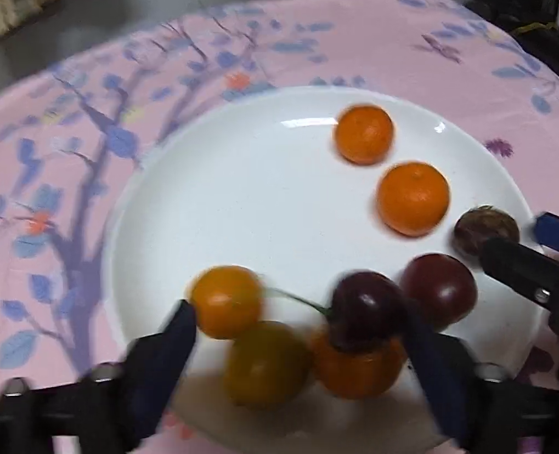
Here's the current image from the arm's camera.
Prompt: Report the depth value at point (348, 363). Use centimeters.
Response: Roughly 12.7 cm.

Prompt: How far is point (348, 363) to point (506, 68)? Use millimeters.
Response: Straight line: 401 mm.

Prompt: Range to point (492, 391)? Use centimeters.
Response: Roughly 6.1 cm from the viewpoint.

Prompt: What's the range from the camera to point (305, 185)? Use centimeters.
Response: About 23.0 cm from the camera.

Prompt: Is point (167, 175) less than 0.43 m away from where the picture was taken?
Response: yes

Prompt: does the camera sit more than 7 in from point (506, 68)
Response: yes

